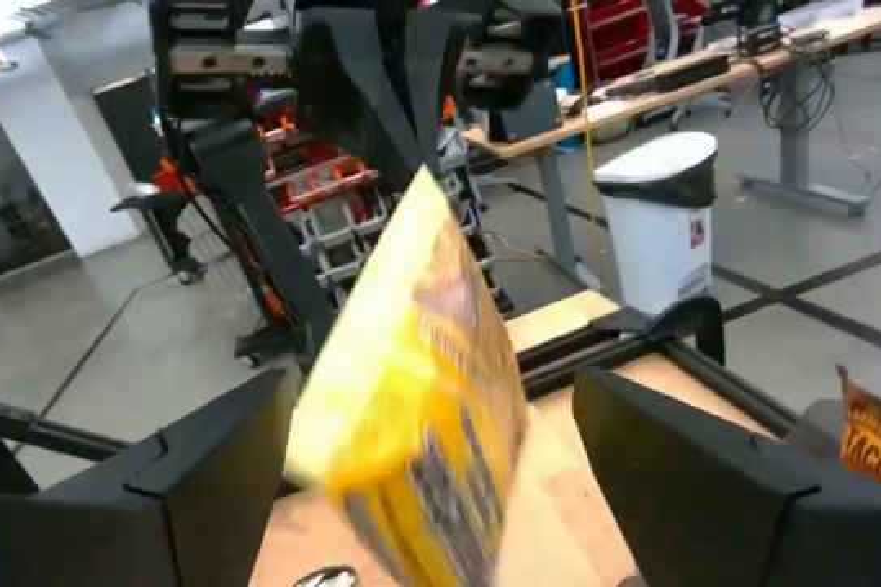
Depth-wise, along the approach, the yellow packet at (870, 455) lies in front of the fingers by 19 cm.
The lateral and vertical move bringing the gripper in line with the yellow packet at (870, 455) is 31 cm to the right and 16 cm down.
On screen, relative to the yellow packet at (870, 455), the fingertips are higher.
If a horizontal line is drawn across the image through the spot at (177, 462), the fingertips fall above it.
